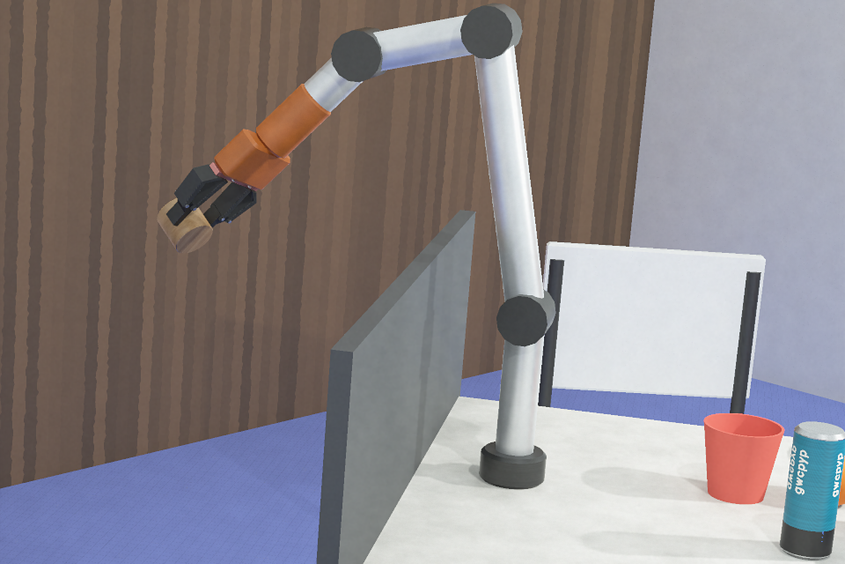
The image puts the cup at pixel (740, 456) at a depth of 1.9 m.
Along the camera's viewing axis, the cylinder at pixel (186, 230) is 2.0 m out.
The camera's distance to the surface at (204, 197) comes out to 2.0 m.
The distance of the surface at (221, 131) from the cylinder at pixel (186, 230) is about 2.6 m.
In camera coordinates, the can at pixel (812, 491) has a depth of 1.8 m.
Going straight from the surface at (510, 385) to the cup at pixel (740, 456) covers 0.3 m.
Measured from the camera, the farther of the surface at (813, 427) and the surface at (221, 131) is the surface at (221, 131).
